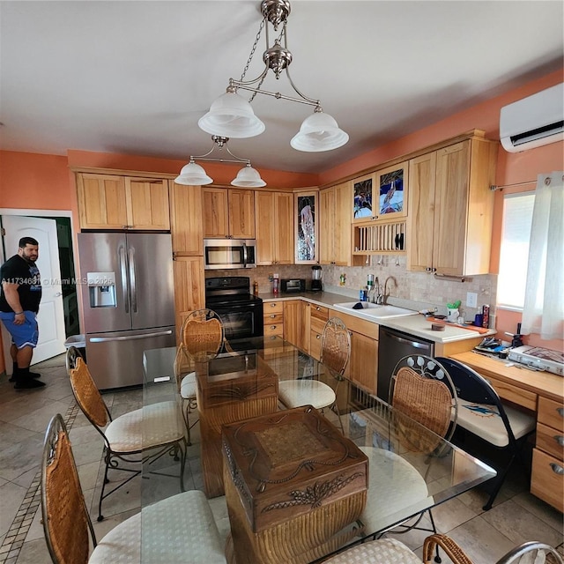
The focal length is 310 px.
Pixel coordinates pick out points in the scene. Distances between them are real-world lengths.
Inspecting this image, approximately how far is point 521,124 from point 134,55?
8.13ft

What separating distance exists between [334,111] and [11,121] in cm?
287

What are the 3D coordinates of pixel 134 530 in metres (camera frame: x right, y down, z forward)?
(-0.55, 0.93, 1.16)

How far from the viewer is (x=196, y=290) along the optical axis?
3.80 m

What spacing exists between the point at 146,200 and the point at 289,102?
1979 mm

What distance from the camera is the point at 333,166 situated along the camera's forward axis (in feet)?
14.5

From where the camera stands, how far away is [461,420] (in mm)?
1973

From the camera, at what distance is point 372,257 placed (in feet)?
12.4

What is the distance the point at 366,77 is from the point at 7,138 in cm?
358

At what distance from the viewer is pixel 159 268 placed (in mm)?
3475

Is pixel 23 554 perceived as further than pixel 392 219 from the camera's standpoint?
No

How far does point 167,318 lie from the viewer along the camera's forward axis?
356 cm

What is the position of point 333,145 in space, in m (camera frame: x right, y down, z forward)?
(0.28, -0.73, 1.66)

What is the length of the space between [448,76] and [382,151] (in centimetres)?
146

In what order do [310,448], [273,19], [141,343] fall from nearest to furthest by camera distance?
[310,448]
[273,19]
[141,343]

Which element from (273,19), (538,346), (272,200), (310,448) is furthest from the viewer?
(272,200)

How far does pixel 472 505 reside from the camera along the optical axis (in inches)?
73.7

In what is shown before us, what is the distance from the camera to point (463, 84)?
2184 millimetres

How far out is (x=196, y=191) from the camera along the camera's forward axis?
3.70 meters

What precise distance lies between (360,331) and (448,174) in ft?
5.18

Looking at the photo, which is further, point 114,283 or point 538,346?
point 114,283

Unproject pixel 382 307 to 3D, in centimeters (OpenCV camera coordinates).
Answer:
(112, 28, 347)

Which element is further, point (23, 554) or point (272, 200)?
point (272, 200)
